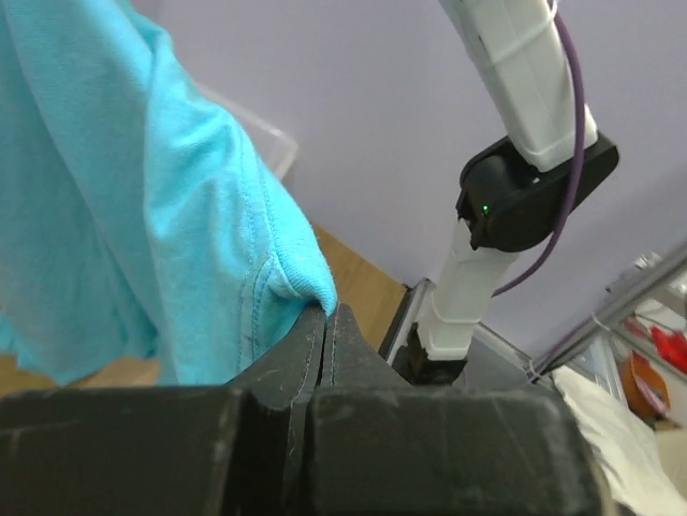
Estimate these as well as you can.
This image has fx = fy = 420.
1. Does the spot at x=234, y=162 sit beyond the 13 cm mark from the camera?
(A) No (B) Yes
B
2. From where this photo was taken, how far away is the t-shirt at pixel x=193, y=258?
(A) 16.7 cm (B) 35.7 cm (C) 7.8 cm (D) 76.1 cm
A
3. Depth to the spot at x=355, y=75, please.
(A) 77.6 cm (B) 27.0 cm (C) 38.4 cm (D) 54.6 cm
A
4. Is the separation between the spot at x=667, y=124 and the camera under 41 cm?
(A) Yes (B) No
B
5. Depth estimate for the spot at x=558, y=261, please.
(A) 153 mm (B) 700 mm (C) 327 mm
B
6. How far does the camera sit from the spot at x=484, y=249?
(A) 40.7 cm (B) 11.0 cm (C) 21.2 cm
A
